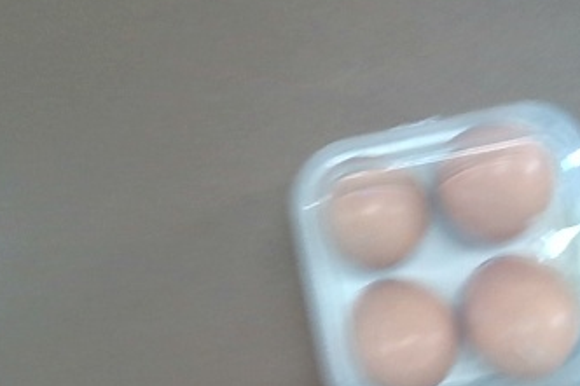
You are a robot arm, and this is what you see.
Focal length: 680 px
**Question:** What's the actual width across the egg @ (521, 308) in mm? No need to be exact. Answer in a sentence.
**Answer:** That'd be about 40 mm.

